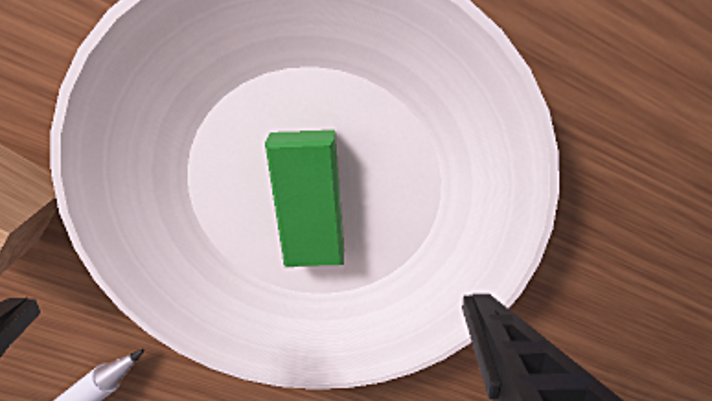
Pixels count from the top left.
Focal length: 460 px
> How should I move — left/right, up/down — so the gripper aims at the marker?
107 mm to the left, 110 mm down
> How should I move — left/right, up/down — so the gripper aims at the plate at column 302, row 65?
6 mm to the right, 42 mm up
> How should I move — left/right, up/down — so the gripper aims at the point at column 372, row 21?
30 mm to the right, 57 mm up
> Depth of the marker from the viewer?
approx. 220 mm
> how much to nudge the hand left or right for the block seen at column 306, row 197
6 mm to the right
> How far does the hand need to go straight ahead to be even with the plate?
approx. 75 mm
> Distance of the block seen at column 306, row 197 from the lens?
approx. 167 mm
